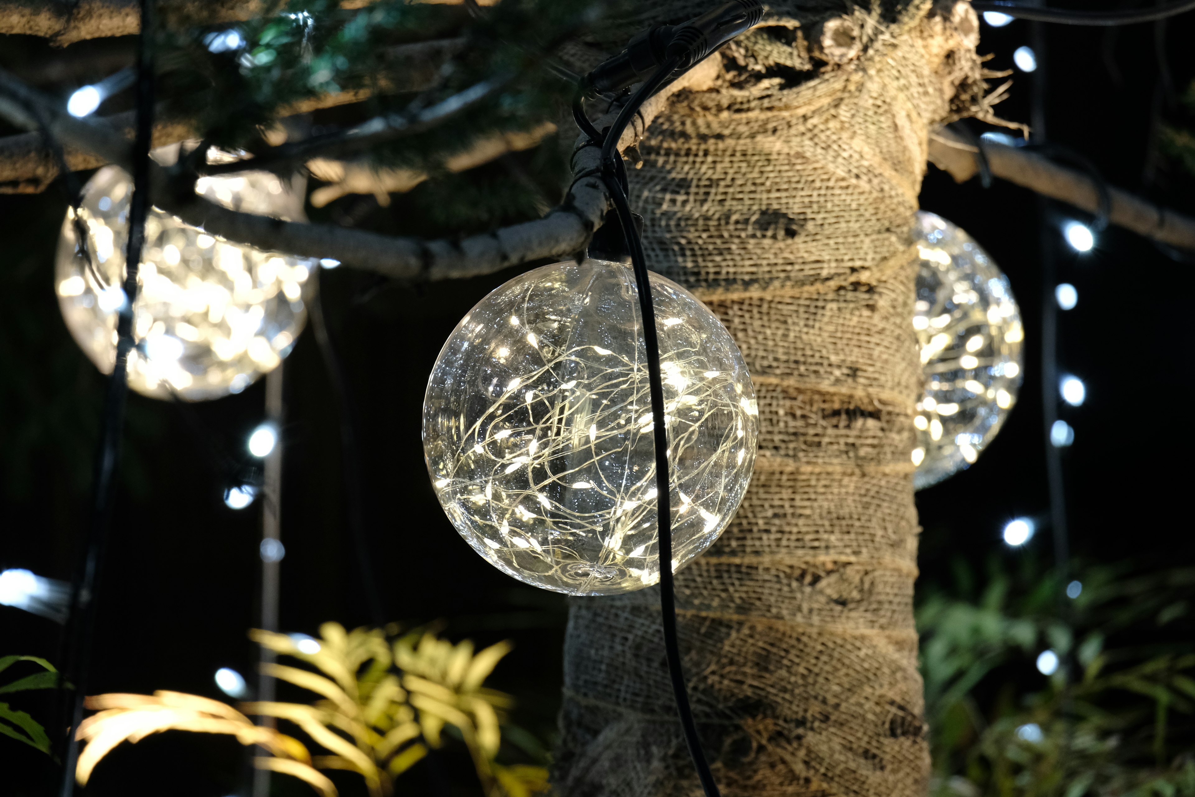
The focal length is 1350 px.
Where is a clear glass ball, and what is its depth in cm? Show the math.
Pixel: (586, 429)
Edge pixels: (423, 429), (755, 427)
Size in the image = √((755 − 423)² + (429 − 427)²) = 332 px
Actual size ≈ 20.0 cm
Distance = focal length × actual size ÷ size in the image = 1350 × 20.0 ÷ 332 = 81.3 cm
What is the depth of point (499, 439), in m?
0.806
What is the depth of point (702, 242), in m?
1.042
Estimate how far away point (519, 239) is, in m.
0.776
